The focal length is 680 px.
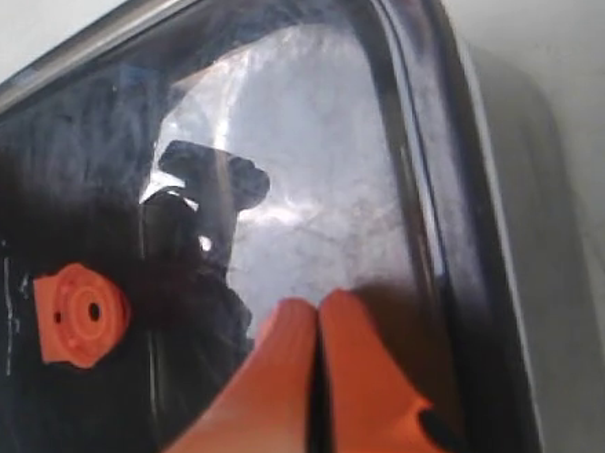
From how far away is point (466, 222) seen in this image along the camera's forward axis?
0.366 ft

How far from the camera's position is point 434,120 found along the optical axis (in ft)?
0.373

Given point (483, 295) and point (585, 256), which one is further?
point (585, 256)

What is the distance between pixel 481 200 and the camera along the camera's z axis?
11.1 centimetres

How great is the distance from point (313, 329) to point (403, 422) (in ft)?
0.085

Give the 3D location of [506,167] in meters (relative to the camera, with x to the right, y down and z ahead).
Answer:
(0.055, -0.016, 0.183)

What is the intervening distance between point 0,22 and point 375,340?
1.280 feet

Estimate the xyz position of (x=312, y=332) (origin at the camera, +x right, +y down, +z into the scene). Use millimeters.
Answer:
(1, 16, 102)

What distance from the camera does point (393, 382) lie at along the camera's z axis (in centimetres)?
8.9

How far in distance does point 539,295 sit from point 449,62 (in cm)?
8.8

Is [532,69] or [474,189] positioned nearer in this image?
[474,189]

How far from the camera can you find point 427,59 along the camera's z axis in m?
0.114

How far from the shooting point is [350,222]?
0.420ft

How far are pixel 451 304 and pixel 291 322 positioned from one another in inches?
1.10

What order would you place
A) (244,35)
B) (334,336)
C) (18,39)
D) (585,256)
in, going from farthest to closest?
(18,39) → (585,256) → (244,35) → (334,336)

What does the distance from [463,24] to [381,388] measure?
0.135 m

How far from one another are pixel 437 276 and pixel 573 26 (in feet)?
0.306

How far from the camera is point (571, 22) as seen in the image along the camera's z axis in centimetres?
17.0

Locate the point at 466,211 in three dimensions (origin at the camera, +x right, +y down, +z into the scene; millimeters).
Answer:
(27, -2, 111)

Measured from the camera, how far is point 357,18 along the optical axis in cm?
12.3

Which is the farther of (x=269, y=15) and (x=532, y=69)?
(x=532, y=69)

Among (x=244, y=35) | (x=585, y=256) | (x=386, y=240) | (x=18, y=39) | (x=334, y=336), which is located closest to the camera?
(x=334, y=336)

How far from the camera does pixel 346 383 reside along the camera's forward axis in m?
0.089
